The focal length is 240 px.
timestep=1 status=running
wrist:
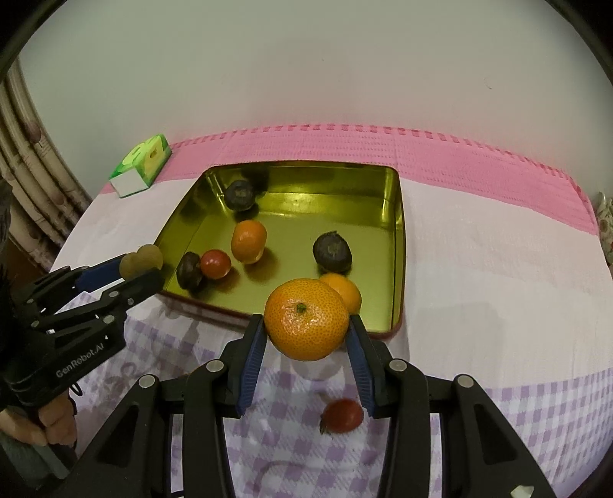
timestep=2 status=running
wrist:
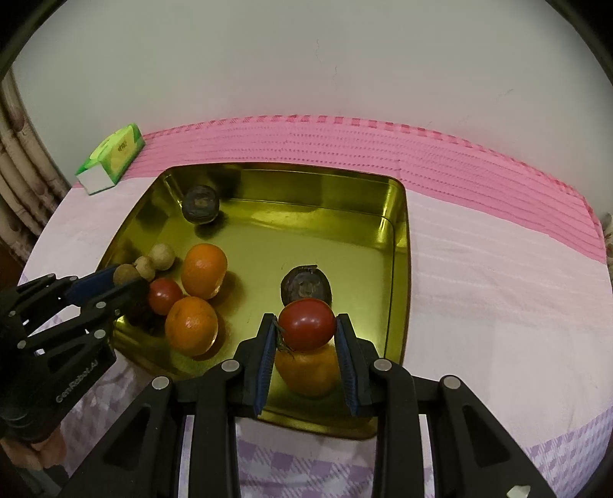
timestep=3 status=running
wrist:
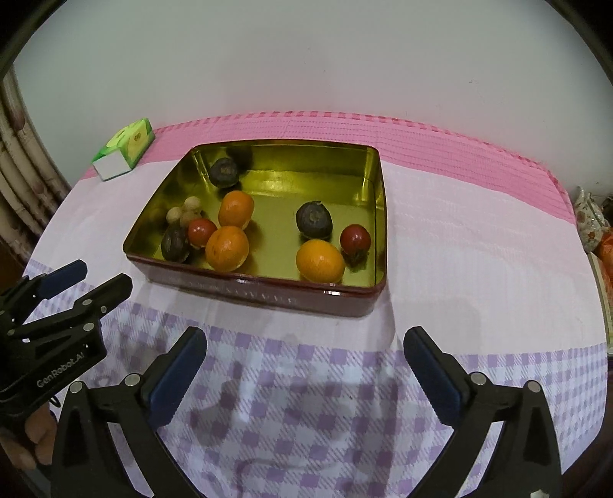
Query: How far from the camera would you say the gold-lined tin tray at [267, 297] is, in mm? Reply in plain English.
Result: It's roughly 179 millimetres from the lens.
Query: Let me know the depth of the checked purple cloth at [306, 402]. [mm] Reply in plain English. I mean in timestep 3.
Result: Approximately 152 millimetres.
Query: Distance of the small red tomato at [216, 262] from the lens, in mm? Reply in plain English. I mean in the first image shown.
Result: Roughly 216 millimetres.
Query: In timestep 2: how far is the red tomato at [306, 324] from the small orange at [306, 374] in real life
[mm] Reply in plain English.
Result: About 35 millimetres apart.
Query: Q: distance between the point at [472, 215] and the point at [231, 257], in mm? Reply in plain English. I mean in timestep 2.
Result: About 248 millimetres apart.
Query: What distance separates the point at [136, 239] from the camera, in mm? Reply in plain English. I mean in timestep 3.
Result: About 196 millimetres from the camera.
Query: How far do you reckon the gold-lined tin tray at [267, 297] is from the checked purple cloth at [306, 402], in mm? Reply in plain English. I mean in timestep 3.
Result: About 86 millimetres, straight-line.
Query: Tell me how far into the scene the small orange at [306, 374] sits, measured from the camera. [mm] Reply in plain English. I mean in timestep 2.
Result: About 119 millimetres.
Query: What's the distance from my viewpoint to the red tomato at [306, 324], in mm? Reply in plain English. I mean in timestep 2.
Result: 107 millimetres, roughly.
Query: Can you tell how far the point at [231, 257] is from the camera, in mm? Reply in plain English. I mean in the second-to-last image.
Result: Approximately 199 millimetres.
